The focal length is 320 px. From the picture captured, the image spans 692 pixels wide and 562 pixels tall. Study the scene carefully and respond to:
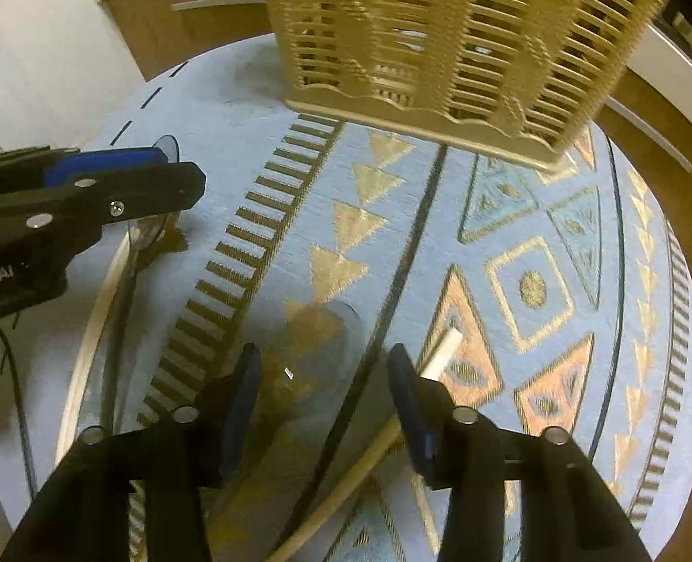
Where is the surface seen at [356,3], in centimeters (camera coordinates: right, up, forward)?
(0.6, 10.5, 8.9)

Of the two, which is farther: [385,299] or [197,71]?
[197,71]

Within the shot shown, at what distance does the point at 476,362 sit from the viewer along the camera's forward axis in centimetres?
11.9

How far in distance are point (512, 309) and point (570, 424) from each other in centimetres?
6.1

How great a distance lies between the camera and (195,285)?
0.132 metres

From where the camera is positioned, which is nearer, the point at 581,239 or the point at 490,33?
the point at 490,33

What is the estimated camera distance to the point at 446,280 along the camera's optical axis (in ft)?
0.427

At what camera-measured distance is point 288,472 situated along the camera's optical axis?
107 millimetres

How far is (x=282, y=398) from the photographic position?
0.116m

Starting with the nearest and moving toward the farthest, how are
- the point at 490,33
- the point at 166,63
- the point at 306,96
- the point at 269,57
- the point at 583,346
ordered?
the point at 490,33 → the point at 583,346 → the point at 306,96 → the point at 269,57 → the point at 166,63

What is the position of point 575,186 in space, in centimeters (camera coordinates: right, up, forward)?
(13.1, 5.3, 14.5)

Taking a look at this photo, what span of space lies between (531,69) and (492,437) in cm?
12.8

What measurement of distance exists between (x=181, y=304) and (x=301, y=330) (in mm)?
56

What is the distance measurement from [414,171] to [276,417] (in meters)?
0.125

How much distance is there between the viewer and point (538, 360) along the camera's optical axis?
0.117 metres

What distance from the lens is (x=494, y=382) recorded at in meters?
0.116

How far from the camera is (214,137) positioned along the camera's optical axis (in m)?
0.162

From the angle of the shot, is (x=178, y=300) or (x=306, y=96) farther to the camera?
(x=306, y=96)

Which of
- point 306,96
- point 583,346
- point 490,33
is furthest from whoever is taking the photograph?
point 306,96

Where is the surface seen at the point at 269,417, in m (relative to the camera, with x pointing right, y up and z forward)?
(-0.029, -0.052, 0.114)

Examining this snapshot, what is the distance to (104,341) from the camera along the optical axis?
0.403 feet

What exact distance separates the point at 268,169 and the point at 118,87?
1.385ft

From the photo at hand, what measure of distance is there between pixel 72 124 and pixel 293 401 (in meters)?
0.471
